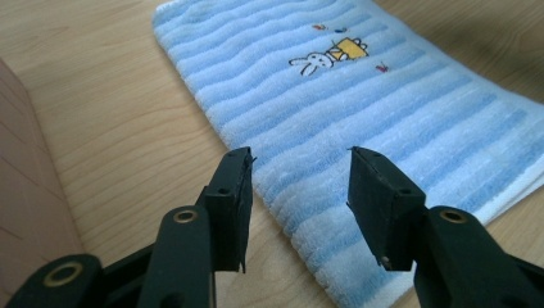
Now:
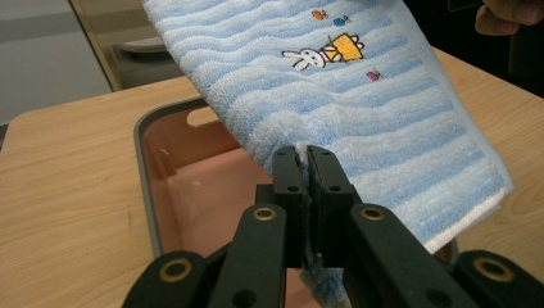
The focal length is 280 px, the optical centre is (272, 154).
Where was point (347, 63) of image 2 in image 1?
moved
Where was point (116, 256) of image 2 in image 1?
out of view
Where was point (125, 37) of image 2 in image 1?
out of view
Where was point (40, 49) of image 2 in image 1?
out of view
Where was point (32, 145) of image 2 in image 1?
out of view
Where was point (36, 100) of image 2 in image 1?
out of view
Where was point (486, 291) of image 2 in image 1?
on the gripper
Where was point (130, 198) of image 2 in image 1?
out of view
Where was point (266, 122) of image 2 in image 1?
moved
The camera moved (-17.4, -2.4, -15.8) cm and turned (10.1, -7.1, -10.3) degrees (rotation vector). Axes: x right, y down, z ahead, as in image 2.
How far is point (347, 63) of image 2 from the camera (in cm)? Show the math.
In image 1: it moved, so can't triangulate
Depth ≈ 17.2 cm
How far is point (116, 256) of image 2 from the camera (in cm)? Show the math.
In image 1: out of view, so can't triangulate
Depth ≈ 27.6 cm
